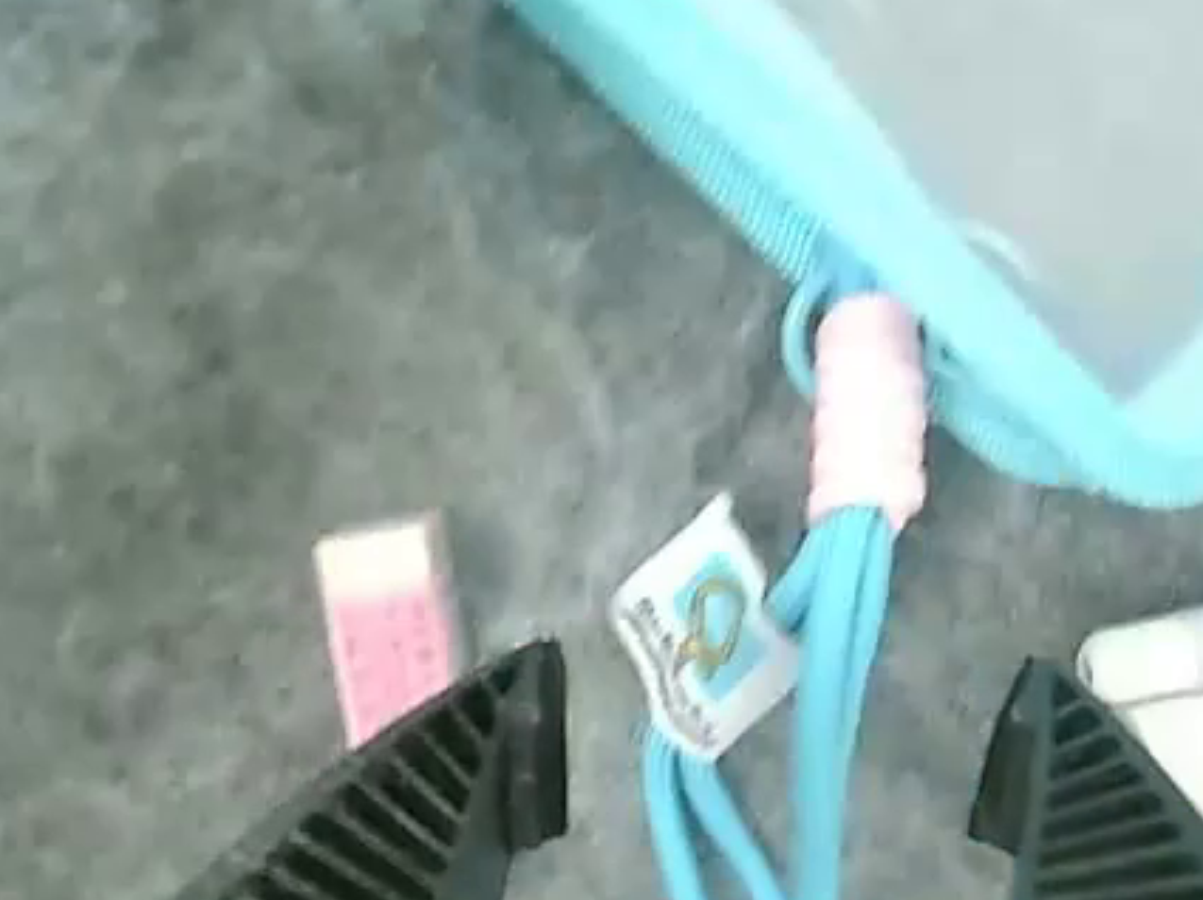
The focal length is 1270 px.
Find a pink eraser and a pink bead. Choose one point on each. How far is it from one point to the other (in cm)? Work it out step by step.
Pink eraser: at (392, 626), depth ~ 17.7 cm
Pink bead: at (870, 397), depth ~ 17.5 cm
Gap across the image ~ 7.3 cm
Depth gap = 17.7 - 17.5 = 0.2 cm
Straight-line distance = sqrt(gap across the image**2 + depth gap**2) = sqrt(7.3**2 + 0.2**2) = 7.3 cm
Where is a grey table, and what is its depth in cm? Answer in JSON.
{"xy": [60, 176], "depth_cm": 18.1}
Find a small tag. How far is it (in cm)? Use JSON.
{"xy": [706, 632], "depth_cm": 19.3}
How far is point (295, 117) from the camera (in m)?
0.182
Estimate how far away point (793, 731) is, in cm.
18.0
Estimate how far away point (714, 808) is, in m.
0.195
